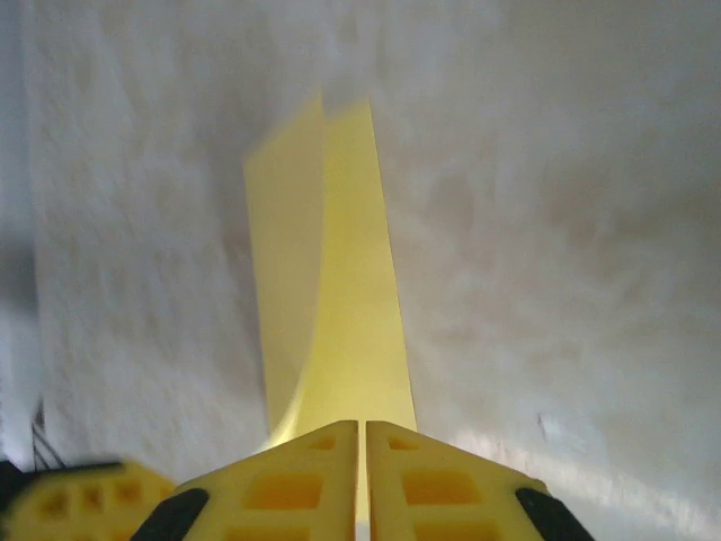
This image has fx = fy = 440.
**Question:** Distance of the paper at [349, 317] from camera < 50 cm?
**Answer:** yep

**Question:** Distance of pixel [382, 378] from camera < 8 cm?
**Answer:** nope

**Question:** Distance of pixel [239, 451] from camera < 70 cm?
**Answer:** yep

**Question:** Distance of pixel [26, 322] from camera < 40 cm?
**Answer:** nope

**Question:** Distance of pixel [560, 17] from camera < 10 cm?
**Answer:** nope

